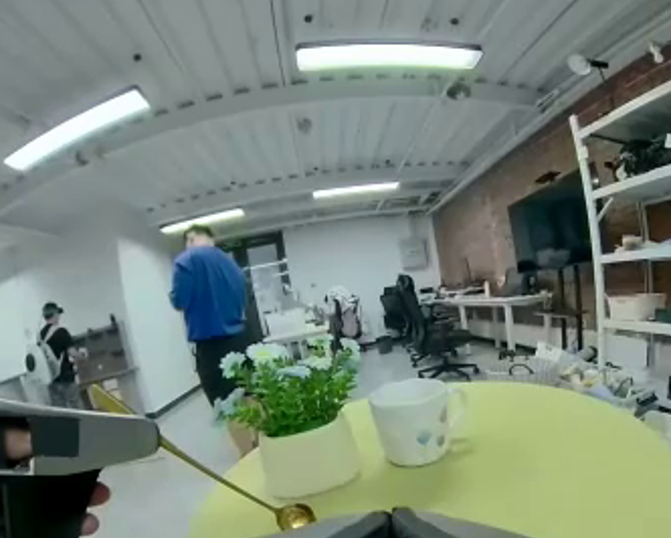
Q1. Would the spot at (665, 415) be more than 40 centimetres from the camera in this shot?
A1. yes

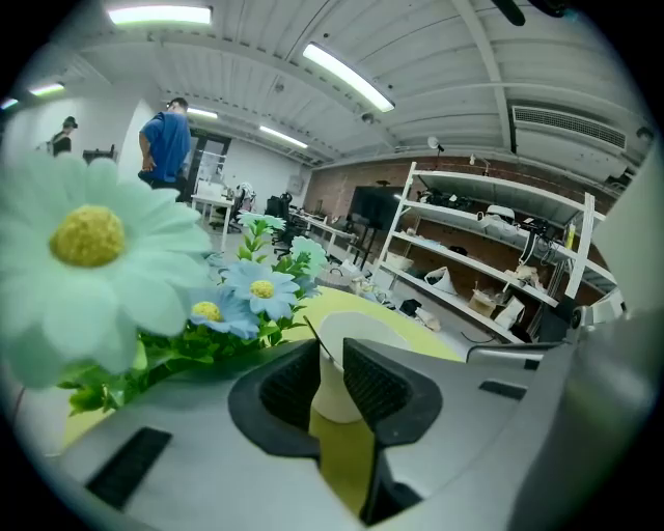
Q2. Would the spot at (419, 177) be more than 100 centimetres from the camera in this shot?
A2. yes

